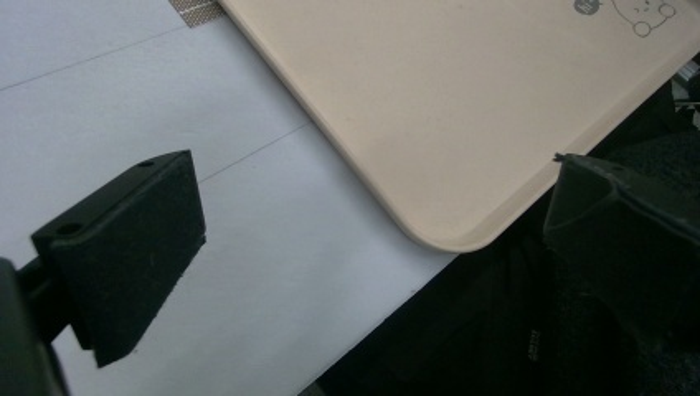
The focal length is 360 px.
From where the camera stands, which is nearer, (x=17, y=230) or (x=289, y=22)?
(x=17, y=230)

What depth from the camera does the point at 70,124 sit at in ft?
0.569

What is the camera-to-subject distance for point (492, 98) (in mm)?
234

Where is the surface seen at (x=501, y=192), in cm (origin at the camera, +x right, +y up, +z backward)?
(8.8, 0.4, -20.8)

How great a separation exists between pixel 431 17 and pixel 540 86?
0.295ft

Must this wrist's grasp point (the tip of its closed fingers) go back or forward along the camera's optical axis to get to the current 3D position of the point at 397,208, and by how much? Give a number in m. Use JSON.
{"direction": "forward", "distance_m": 0.076}

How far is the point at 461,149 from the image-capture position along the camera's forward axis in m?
0.214

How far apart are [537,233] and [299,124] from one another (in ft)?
0.636

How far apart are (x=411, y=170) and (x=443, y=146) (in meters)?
0.028

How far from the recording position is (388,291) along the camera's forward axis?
17.5 centimetres

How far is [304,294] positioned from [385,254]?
0.045 meters

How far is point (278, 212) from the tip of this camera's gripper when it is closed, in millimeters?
83

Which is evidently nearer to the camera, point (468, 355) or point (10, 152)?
point (10, 152)

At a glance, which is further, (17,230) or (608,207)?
(17,230)

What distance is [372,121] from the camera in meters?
0.208

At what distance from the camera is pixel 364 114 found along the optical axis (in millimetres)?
208

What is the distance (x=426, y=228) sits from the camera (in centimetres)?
18.9

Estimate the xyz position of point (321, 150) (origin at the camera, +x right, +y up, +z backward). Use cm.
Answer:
(-1.6, 2.6, -19.8)

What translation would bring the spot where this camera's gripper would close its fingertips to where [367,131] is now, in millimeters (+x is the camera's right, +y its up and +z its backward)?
(5, 34, -97)

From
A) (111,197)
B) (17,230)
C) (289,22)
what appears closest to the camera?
(111,197)

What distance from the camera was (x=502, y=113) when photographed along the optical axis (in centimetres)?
23.1

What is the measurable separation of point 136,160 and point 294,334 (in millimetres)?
113

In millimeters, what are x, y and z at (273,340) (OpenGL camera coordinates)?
(-34, -62, -156)

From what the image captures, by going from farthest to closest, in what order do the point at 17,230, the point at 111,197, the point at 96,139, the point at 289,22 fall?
the point at 289,22, the point at 96,139, the point at 17,230, the point at 111,197

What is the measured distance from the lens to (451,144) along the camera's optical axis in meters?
0.213

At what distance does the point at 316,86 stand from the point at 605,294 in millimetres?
176

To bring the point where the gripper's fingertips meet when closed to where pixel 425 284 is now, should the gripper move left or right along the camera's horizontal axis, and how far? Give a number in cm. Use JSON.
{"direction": "right", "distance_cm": 3.3}
